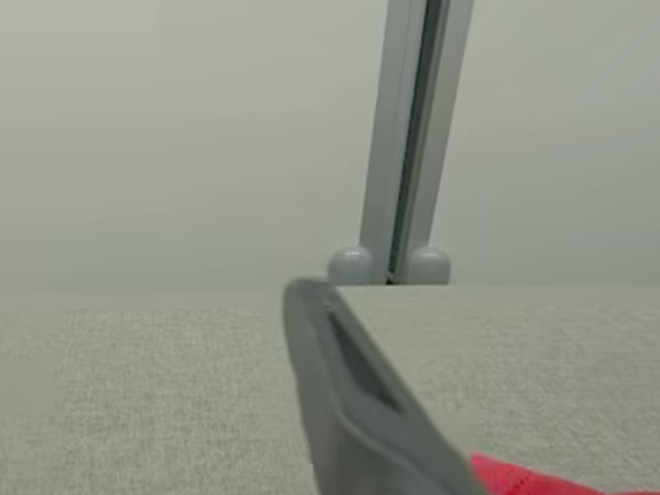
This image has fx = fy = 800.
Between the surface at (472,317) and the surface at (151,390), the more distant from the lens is the surface at (472,317).
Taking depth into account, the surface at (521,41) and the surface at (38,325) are 0.483m apart.
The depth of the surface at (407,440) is 0.079m.
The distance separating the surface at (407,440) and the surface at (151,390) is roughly 0.280m.
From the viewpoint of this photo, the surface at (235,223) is 0.741m away.
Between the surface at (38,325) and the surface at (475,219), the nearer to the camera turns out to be the surface at (38,325).
